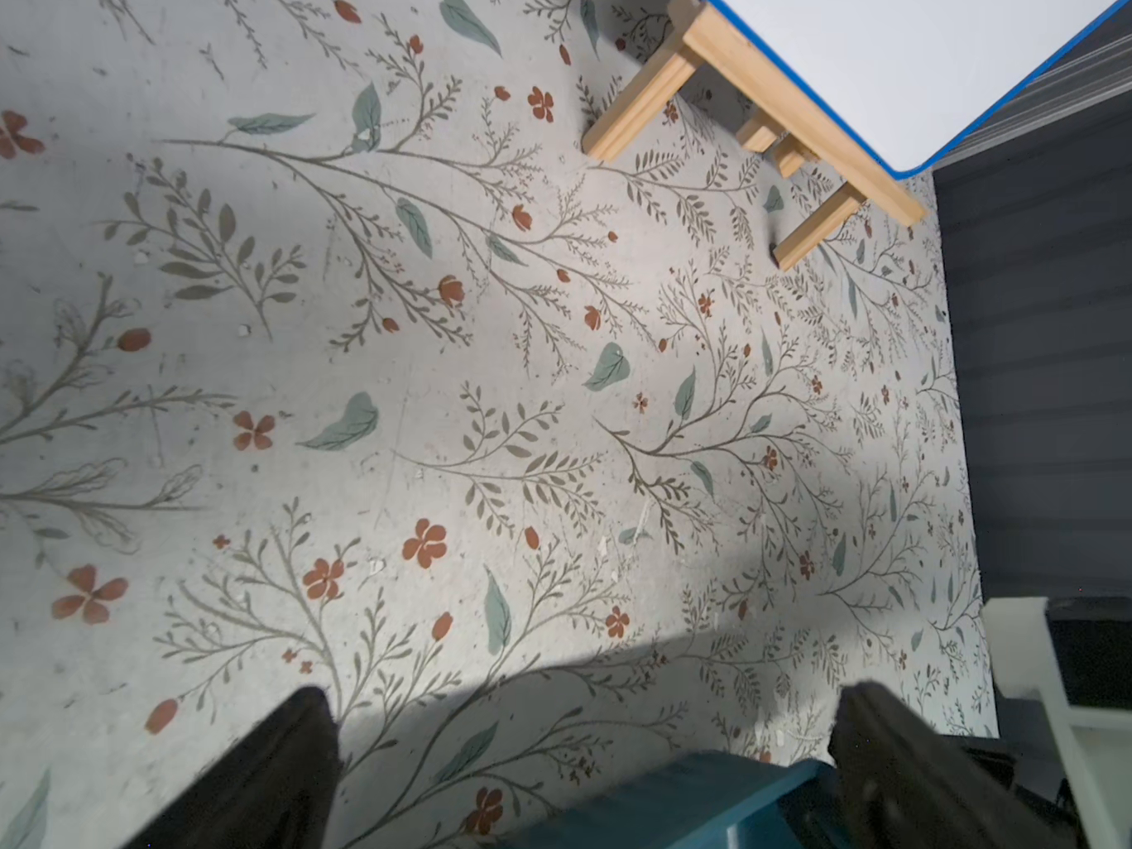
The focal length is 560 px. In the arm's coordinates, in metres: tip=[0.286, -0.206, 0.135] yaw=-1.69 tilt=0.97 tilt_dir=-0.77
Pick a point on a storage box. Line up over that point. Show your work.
Storage box: pixel (647, 829)
Spot straight below the gripper: (343, 634)
Error right in the picture ≈ 0.103 m
Error up in the picture ≈ -0.068 m
Picture right, in the arm's axes = (cos(yaw), sin(yaw)) = (cos(-1.69), sin(-1.69)) = (-0.119, -0.993)
Picture up, in the arm's axes = (-sin(yaw), cos(yaw)) = (0.993, -0.119)
Move = error right × picture right + error up × picture up = 0.103 × (-0.119, -0.993) + (-0.068) × (0.993, -0.119) = (-0.080, -0.094) m
Goal = tip + move = (0.286, -0.206) + (-0.080, -0.094) = (0.206, -0.300) m
Length of the move = √((-0.080)² + (-0.094)²) = 0.123 m
Lined up already (within 0.02 m)? 0.123 ≥ 0.02, so no
